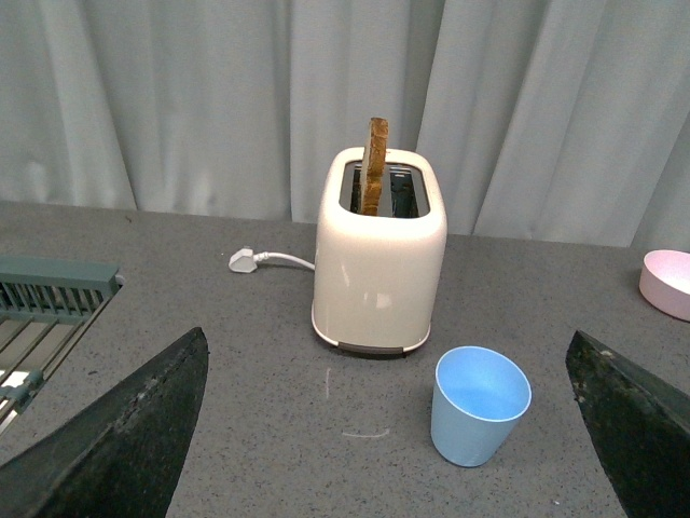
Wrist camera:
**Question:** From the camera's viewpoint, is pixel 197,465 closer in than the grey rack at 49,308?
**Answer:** Yes

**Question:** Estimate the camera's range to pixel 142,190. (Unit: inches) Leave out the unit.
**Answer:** 28.2

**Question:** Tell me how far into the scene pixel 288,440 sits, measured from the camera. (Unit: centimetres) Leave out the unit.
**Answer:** 38.5

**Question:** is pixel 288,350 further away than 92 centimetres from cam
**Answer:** No

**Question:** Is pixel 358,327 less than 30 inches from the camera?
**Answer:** Yes

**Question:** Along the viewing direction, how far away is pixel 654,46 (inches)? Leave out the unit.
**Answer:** 21.5

